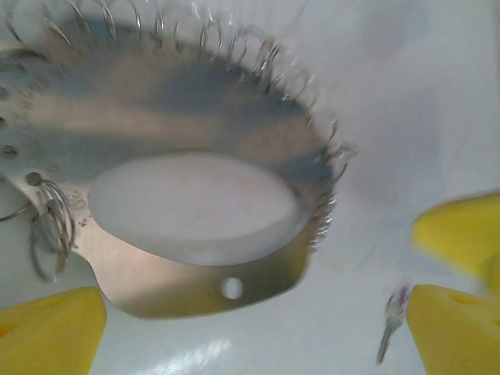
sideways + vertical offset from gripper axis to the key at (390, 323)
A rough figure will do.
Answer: The gripper should go 11 cm to the right and 13 cm down.
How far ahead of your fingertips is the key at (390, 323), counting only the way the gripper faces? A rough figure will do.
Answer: 10 cm in the pointing direction.
